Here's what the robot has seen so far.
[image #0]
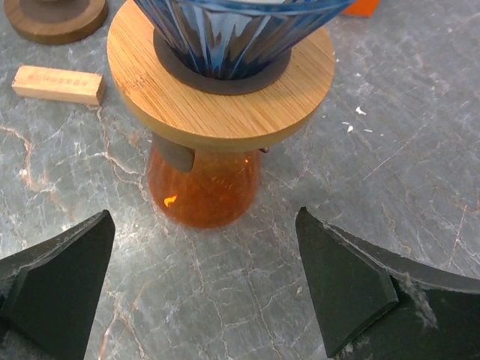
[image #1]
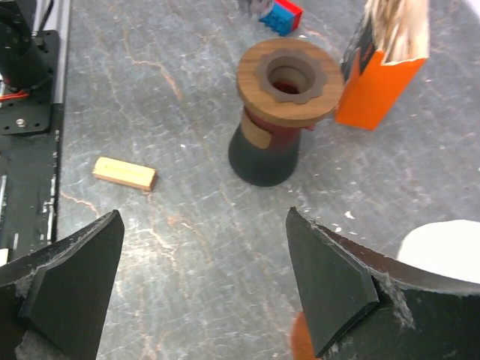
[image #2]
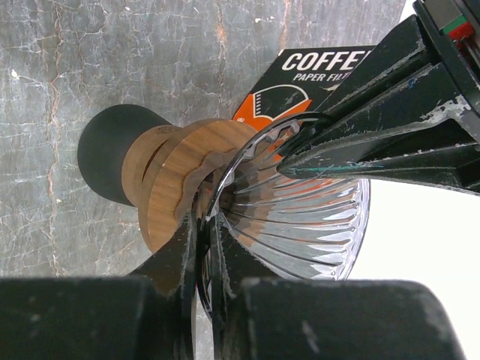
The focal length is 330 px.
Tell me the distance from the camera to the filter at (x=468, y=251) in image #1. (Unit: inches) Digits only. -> 6.3
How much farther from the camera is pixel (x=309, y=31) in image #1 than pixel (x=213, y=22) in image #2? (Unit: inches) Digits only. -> 9.0
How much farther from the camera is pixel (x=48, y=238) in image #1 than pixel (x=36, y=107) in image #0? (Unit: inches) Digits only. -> 3.3
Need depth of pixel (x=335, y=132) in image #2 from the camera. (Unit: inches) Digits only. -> 5.7
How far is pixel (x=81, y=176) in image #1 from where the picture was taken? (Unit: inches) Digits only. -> 15.6
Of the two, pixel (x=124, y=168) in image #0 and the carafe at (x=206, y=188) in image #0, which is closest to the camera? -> carafe at (x=206, y=188) in image #0
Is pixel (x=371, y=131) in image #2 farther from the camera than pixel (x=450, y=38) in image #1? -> no
